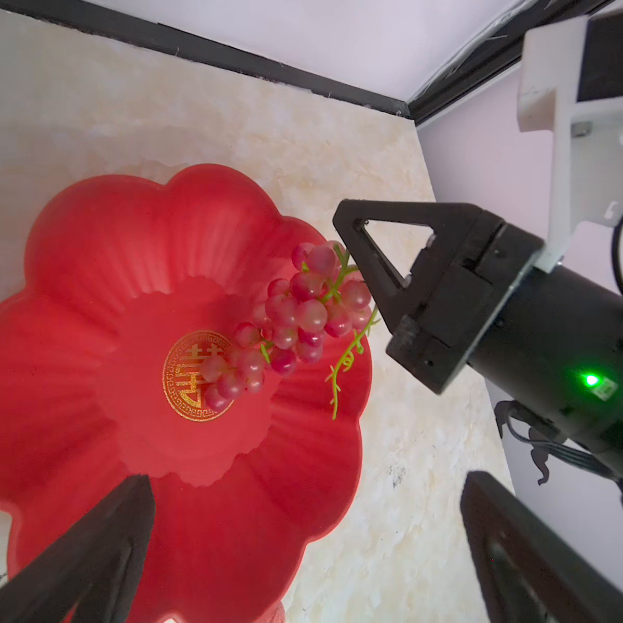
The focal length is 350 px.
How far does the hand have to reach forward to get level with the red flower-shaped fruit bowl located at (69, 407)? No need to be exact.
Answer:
8 centimetres
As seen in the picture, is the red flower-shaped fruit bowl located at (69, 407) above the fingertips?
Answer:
Yes
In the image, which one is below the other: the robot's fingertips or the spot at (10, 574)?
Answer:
The spot at (10, 574)
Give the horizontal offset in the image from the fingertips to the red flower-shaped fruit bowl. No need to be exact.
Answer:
Left by 12 centimetres
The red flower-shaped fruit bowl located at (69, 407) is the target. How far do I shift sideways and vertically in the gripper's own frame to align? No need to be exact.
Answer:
Left by 12 centimetres, then down by 4 centimetres
